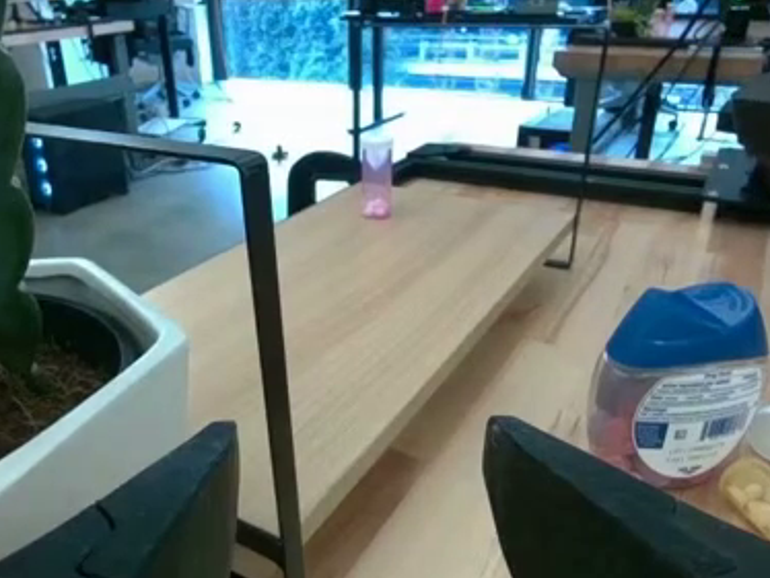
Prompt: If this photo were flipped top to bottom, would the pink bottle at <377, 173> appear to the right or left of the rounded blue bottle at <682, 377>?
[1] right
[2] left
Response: 2

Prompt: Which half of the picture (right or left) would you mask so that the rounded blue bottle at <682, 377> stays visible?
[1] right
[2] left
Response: 2

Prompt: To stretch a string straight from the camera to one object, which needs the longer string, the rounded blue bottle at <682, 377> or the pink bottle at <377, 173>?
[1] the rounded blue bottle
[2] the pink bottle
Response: 2

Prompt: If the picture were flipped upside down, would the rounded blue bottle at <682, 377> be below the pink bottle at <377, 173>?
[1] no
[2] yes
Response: 1

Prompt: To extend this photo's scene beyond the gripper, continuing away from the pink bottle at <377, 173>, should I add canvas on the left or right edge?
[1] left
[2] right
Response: 1

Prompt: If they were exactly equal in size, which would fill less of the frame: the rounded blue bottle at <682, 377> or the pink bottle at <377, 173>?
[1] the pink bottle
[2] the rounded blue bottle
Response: 1

